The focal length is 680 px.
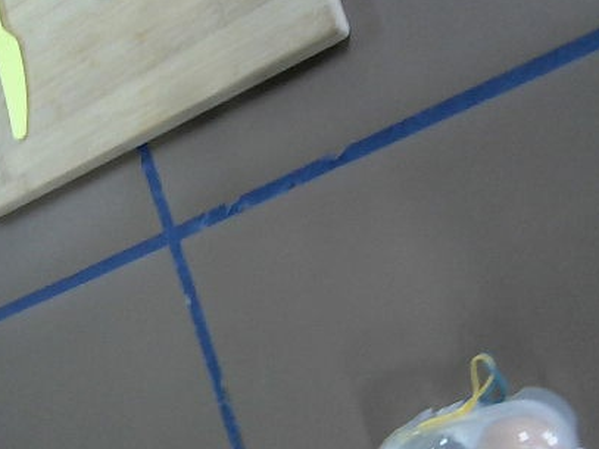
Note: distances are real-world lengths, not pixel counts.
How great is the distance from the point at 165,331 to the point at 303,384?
106 mm

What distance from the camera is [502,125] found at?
1.191 feet

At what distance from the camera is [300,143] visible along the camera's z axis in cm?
41.5

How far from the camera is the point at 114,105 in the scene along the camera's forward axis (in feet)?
1.50

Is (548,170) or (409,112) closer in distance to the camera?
(548,170)

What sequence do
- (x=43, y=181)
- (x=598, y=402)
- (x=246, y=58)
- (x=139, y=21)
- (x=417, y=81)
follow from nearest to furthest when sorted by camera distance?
(x=598, y=402) < (x=417, y=81) < (x=246, y=58) < (x=139, y=21) < (x=43, y=181)

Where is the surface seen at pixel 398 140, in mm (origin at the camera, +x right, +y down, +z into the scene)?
(57, -48, 389)

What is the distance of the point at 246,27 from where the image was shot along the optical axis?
411 millimetres

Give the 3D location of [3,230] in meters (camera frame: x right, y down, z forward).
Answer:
(-0.227, 0.004, 0.527)

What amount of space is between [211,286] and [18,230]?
175 millimetres

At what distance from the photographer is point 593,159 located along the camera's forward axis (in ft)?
1.13

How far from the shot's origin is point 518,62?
0.36 m

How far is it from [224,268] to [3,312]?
8.06 inches

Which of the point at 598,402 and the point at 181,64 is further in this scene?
the point at 181,64

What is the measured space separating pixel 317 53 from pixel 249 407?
225mm

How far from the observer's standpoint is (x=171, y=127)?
1.479 ft

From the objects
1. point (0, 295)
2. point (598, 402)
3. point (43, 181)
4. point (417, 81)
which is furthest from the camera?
point (0, 295)

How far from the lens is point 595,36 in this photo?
34.2cm

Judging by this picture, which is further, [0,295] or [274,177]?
[0,295]

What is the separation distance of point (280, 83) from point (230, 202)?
0.270 feet

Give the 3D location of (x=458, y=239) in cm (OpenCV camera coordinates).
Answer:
(8.8, 0.8, 37.6)

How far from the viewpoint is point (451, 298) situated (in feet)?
1.24

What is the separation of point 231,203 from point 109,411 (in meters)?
0.18
